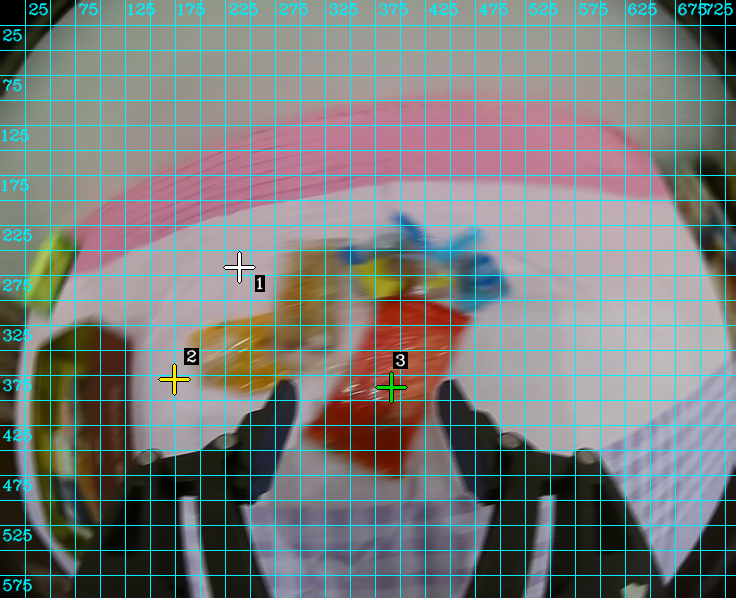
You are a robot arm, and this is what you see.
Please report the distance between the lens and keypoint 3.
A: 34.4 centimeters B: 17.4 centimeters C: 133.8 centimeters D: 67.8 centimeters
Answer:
B
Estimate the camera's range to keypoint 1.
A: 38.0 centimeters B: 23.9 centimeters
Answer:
B
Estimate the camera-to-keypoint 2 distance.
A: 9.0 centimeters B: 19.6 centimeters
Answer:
B
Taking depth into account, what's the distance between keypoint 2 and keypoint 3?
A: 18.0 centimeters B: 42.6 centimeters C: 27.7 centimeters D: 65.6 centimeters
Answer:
A
